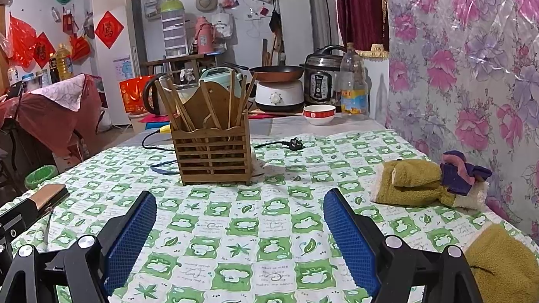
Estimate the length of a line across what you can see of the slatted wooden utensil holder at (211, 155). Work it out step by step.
Actual size ≈ 15.0 cm
Opposite edges: (177, 161), (250, 145)
Apparent size = √((250 - 177)² + (161 - 145)²) = 75 px
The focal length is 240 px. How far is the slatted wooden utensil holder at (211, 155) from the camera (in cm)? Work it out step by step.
Distance = focal length × actual size / apparent size = 240 × 15.0 / 75 = 48.0 cm
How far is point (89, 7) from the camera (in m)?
2.437
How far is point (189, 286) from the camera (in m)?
0.221
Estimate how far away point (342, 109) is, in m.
0.865
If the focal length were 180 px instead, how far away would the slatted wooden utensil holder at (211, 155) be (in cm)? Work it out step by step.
Distance = focal length × actual size / apparent size = 180 × 15.0 / 75 = 36.0 cm
